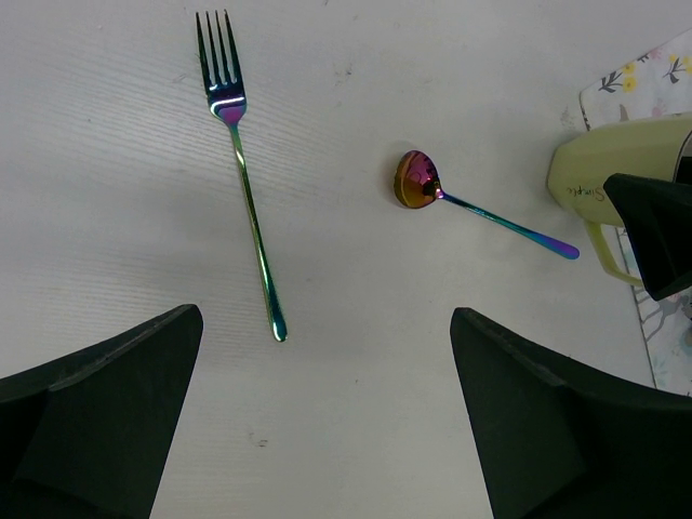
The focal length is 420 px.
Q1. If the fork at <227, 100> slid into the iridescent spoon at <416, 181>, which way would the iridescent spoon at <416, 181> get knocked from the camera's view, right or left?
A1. right

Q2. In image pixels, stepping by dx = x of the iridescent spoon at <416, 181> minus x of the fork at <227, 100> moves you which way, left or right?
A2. right

